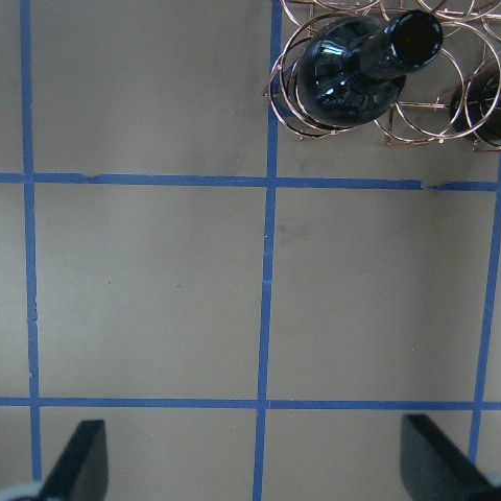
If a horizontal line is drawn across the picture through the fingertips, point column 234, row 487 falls below it.
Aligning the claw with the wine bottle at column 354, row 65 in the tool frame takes 7.1 cm to the right and 15.6 cm up.
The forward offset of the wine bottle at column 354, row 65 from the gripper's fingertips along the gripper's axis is 14.0 cm.
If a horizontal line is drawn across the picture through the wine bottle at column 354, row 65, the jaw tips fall below it.
